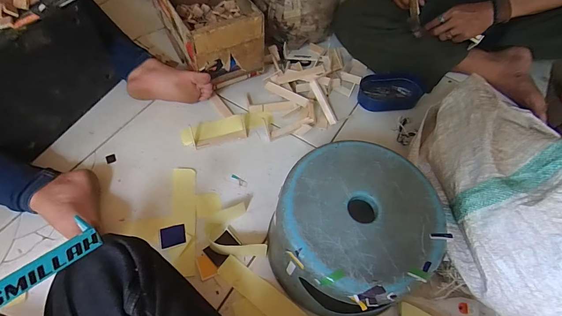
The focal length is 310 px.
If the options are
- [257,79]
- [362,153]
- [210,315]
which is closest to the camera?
[210,315]

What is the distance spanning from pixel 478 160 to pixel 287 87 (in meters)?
0.412

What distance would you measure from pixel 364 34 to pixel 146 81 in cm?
52.1

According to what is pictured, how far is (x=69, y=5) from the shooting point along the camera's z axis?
22.71 inches

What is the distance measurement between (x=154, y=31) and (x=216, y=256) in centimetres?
66.6

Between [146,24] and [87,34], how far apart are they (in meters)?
0.298

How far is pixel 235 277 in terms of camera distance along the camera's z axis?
20.61 inches

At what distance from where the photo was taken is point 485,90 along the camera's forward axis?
54.4 cm

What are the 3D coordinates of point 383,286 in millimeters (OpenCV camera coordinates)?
(122, 154, 374)

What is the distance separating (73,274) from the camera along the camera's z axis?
35.8cm

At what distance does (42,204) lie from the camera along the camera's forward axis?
52.0 cm

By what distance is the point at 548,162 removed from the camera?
44.0 cm

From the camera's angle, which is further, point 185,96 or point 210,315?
point 185,96

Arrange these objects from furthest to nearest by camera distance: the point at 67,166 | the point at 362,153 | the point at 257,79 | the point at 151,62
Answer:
the point at 257,79, the point at 151,62, the point at 67,166, the point at 362,153

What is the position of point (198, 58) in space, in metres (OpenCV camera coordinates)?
(-0.167, -0.202, 0.632)

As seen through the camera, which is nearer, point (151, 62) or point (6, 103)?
point (6, 103)

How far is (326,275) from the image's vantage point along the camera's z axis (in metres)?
0.378

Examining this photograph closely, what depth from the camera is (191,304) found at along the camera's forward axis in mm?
405

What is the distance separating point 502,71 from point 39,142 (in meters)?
1.060

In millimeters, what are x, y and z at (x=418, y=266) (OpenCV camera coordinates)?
(171, 135, 389)

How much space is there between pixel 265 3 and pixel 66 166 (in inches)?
21.94

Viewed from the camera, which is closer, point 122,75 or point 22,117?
point 22,117

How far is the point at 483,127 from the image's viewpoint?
48.3cm
